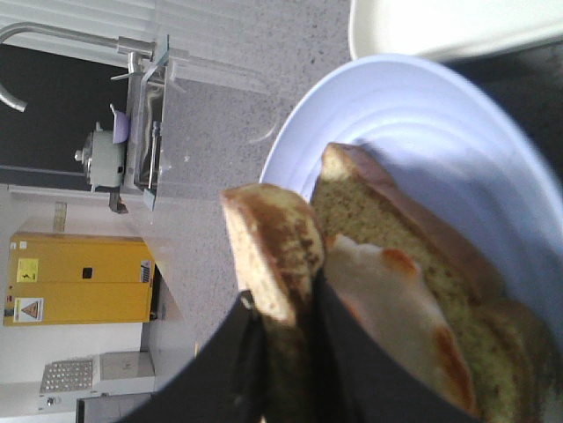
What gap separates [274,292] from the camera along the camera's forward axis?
0.092m

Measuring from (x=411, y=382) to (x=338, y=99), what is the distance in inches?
5.55

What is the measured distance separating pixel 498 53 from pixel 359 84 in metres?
0.051

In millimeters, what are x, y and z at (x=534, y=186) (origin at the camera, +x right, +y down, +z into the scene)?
(65, -4, 112)

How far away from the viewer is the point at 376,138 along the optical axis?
0.190m

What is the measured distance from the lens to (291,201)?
0.358ft

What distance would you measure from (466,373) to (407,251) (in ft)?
0.133

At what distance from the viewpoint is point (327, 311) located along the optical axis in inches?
3.76

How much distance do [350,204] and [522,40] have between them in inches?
3.16

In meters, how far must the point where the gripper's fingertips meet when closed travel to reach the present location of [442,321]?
0.044

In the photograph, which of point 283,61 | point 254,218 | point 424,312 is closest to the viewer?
point 254,218

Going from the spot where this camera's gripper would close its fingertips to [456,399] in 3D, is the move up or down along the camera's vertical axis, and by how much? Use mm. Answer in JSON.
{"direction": "down", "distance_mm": 20}

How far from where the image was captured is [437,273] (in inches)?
5.18

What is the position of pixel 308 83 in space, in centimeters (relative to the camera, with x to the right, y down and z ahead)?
(1.8, -7.3, 27.0)

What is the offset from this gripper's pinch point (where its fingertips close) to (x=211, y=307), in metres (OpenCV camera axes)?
(-0.068, 0.070, 0.302)

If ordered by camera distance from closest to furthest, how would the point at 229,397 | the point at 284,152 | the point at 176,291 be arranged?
the point at 229,397 < the point at 284,152 < the point at 176,291

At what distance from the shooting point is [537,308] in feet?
0.403

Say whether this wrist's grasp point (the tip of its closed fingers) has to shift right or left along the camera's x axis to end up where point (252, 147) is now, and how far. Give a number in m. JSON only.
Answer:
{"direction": "left", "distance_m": 0.024}

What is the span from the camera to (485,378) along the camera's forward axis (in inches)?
4.49

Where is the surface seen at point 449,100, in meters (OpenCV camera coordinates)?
(0.054, -0.032, 0.139)

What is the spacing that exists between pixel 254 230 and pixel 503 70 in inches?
4.08

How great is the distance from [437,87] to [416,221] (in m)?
0.043

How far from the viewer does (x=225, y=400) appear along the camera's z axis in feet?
0.219

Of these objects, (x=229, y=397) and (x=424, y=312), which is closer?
(x=229, y=397)

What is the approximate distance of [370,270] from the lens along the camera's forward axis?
153mm
